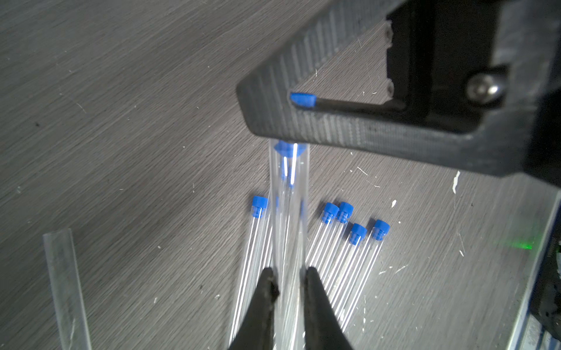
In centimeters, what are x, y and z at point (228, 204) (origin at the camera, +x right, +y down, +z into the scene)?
(-5.6, 3.2, 20.5)

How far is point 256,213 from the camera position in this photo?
20.4 centimetres

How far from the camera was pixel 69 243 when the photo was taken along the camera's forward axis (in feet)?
0.556

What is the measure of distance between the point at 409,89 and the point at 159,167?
21.3 centimetres

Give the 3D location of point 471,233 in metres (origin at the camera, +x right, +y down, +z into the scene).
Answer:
(0.261, 0.081, 0.270)

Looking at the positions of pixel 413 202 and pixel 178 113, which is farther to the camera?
pixel 413 202

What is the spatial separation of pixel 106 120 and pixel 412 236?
1.205 feet

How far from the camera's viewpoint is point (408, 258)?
0.792 ft

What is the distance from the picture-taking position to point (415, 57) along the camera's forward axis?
0.209ft

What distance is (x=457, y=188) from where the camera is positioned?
280 millimetres

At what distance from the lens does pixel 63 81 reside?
7.53 inches

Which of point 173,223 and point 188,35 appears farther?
point 188,35

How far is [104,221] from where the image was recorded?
0.178 m

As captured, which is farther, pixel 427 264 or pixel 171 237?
pixel 427 264

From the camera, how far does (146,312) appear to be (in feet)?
0.566

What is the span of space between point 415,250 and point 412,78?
0.820 feet

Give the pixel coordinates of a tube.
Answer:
(289, 212)

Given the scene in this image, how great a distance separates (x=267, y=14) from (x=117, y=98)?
0.681 feet
